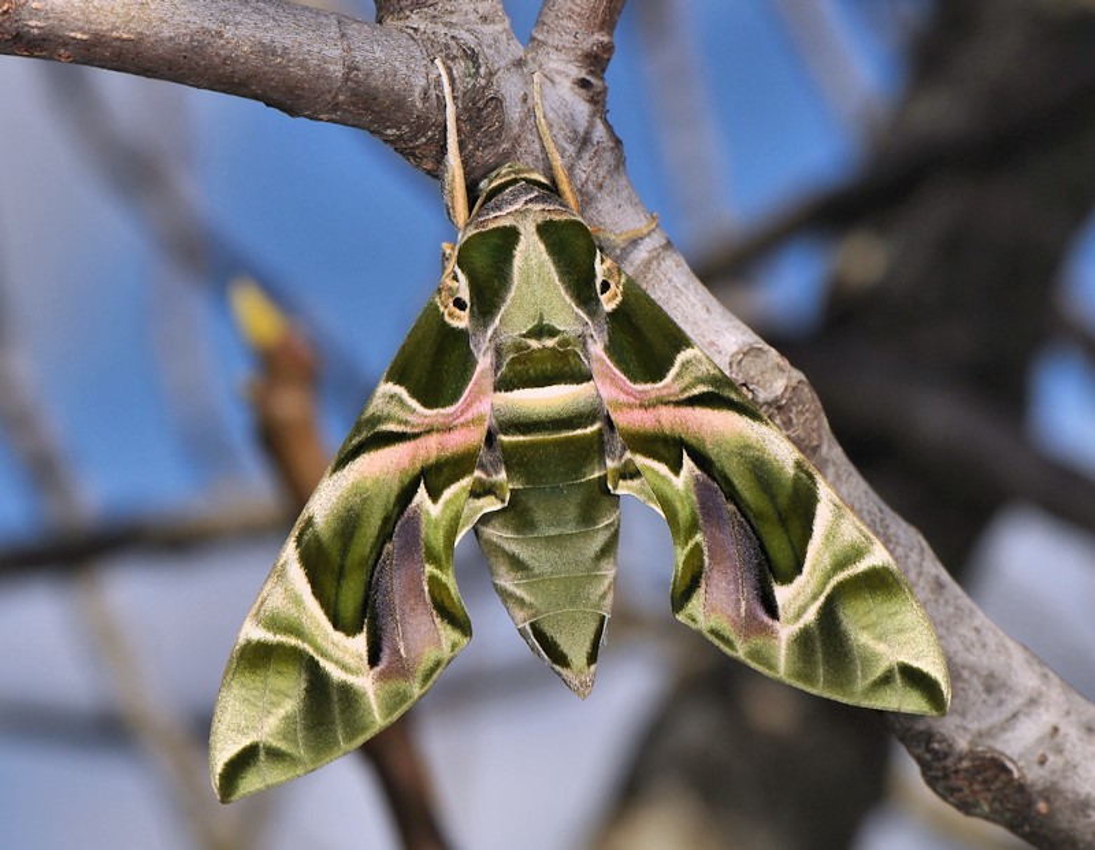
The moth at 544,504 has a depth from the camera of 14 cm.
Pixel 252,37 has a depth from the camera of 12 cm.
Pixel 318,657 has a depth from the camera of 14 cm.
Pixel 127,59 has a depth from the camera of 11 cm.
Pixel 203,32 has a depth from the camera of 12 cm.
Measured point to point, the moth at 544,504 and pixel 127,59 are 5 cm apart.
